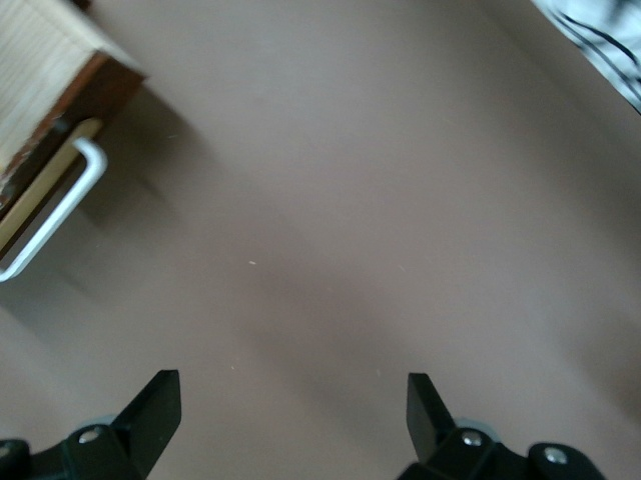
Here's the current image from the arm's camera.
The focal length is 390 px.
What planar move lines the claw up with the white handle, no forward motion?
Answer:
left 19.9 cm; up 11.7 cm
Give the along-axis distance from the fingertip plane to the white handle.
Answer:
21.0 cm
